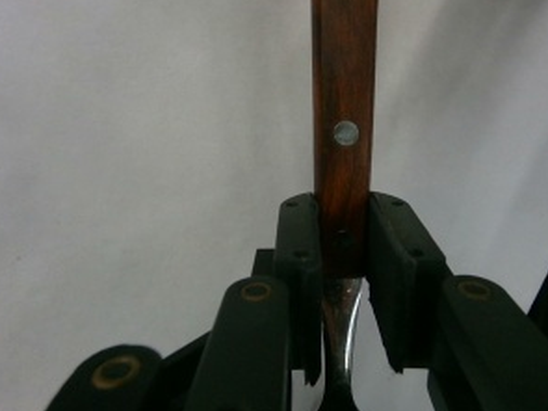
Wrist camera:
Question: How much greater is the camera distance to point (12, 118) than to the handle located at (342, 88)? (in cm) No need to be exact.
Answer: 5

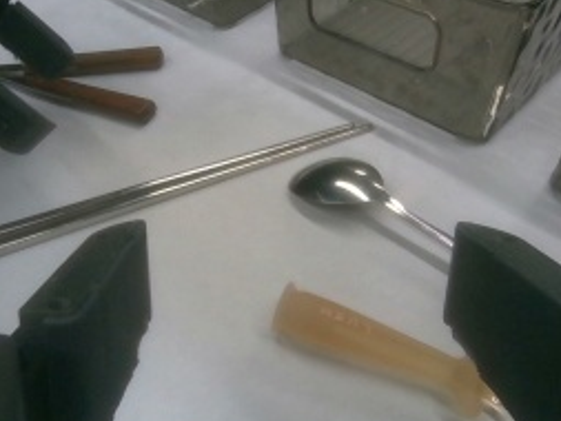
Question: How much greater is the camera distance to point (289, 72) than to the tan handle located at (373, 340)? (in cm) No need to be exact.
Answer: 14

